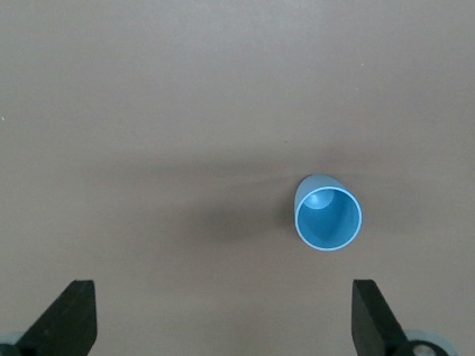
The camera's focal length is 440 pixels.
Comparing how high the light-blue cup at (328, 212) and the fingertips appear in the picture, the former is higher.
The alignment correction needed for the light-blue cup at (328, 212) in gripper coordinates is 113 mm to the right and 95 mm down.
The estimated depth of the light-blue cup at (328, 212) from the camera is 593 mm.
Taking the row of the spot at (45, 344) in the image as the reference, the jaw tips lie above it.
